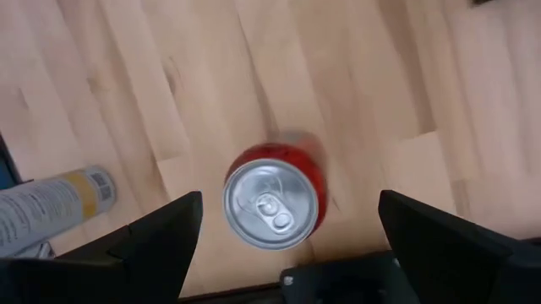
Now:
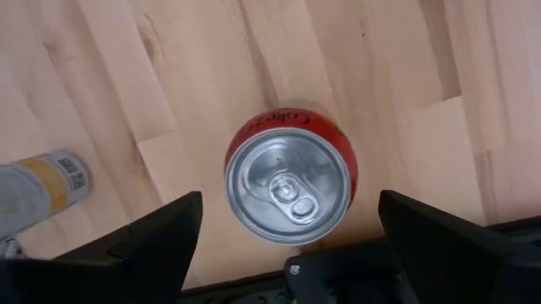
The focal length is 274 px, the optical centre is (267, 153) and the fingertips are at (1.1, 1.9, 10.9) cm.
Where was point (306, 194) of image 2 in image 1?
[284, 210]
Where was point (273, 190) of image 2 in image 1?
[259, 206]
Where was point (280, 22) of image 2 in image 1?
[280, 62]
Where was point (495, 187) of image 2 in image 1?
[471, 209]
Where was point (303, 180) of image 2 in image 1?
[282, 199]
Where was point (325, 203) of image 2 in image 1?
[299, 218]
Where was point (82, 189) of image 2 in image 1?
[108, 200]
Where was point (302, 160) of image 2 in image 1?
[281, 184]
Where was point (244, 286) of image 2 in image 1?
[244, 295]
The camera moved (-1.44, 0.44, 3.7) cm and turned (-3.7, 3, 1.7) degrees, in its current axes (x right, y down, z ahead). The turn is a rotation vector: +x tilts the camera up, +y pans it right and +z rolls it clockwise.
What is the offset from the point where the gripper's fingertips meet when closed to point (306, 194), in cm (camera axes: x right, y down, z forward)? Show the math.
In image 1: (284, 210)
Lens distortion: small
Without the rotation = (284, 210) rotated by (3.7, -3, -1.7) degrees = (271, 191)
Parallax in x = 271 - 306 = -35 px
Pixels from centre = 271 - 267 = 4 px
Depth = (focal length · move right - pixels from centre · move ahead) / parallax = (274 · (-1.44) - 4 · 3.7) / (-35) = (-394.56 - 14.8) / (-35) = -409.36 / (-35) = 11.7 cm
Right of the camera = (x - centre x) · depth / focal length = (306 - 267) · 11.7 / 274 = 1.7 cm
Down from the camera = (y - centre y) · depth / focal length = (194 - 153) · 11.7 / 274 = 1.8 cm
From the fingertips = (right, down, depth) - fingertips = (1.7, 1.8, 11.7) - (1.1, 1.9, 10.9) = (0.6, -0.1, 0.8) cm
Would closing now pinch that exact spot? maybe
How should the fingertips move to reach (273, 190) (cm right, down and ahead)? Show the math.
In image 1: (259, 206)
Lens distortion: small
Without the rotation = (259, 206) rotated by (3.7, -3, -1.7) degrees = (246, 188)
Parallax in x = 246 - 273 = -27 px
Pixels from centre = 246 - 267 = -21 px
Depth = (focal length · move right - pixels from centre · move ahead) / parallax = (274 · (-1.44) - (-21) · 3.7) / (-27) = (-394.56 - (-77.7)) / (-27) = -316.86 / (-27) = 11.7 cm
Right of the camera = (x - centre x) · depth / focal length = (273 - 267) · 11.7 / 274 = 0.3 cm
Down from the camera = (y - centre y) · depth / focal length = (190 - 153) · 11.7 / 274 = 1.6 cm
From the fingertips = (right, down, depth) - fingertips = (0.3, 1.6, 11.7) - (1.1, 1.9, 10.9) = (-0.8, -0.3, 0.8) cm
Would closing now pinch that exact spot? maybe
